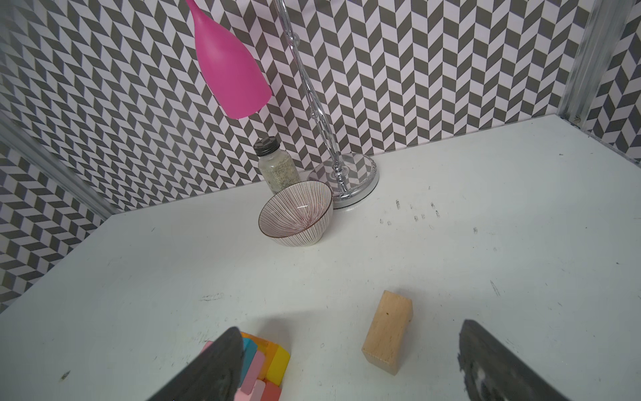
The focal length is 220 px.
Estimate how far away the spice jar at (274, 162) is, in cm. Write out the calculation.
Physical span ≈ 5.6 cm
Edge pixels: (259, 170), (289, 155)
Span in the image = √((289 − 259)² + (170 − 155)²) = 34 px
Depth = focal length × physical span ÷ span in the image = 220 × 5.6 ÷ 34 = 36.2 cm
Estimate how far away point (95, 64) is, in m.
0.418
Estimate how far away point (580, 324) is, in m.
0.195
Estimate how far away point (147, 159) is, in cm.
53.8
